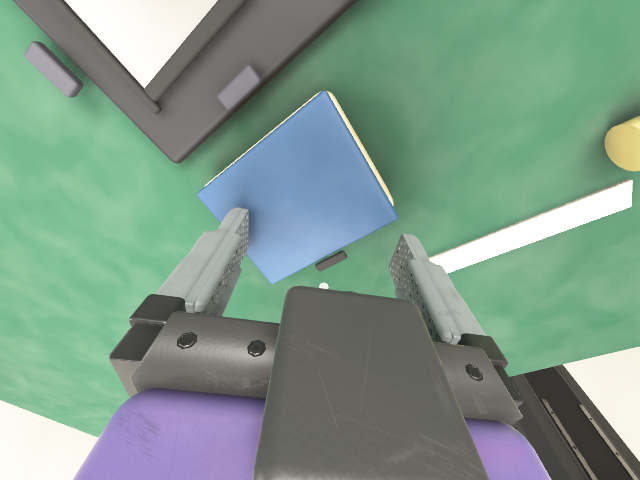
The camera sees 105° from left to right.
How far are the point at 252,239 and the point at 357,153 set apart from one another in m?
0.084

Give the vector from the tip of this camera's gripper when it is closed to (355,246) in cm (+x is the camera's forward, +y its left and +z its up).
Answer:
(4.2, -2.7, -0.5)

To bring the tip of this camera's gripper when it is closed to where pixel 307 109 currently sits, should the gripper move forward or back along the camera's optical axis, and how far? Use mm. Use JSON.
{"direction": "back", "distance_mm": 36}

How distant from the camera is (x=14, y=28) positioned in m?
0.134

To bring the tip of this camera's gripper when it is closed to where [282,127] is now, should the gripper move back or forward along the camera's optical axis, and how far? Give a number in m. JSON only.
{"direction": "back", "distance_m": 0.031}

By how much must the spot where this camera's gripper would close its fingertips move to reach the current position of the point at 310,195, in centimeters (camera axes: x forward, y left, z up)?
(-1.7, 0.8, 2.5)

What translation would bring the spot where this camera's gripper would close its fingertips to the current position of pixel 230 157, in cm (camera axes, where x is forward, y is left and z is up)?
(0.8, 6.3, 5.6)

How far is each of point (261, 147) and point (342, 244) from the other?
0.237ft

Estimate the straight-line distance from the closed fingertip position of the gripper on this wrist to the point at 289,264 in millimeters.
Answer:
28

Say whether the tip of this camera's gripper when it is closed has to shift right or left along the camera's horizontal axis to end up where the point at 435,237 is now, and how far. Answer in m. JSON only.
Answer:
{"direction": "right", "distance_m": 0.088}

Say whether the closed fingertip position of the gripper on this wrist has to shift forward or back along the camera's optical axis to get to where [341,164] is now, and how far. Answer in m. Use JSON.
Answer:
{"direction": "back", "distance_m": 0.027}

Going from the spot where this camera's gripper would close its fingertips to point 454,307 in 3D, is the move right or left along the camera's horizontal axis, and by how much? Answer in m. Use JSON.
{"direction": "right", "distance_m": 0.055}

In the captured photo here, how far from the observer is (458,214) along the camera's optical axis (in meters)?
0.179

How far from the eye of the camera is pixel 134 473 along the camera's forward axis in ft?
0.136

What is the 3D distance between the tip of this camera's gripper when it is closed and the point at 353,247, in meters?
0.050

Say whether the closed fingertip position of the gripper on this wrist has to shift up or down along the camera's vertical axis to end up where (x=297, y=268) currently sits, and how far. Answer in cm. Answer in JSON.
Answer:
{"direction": "down", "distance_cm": 1.9}

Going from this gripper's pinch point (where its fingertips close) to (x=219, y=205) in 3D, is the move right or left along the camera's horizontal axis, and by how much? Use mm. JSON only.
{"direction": "left", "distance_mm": 65}

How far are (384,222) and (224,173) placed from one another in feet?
0.319

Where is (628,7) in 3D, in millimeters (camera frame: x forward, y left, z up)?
(116, -146, 110)

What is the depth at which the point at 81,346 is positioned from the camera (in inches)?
12.12
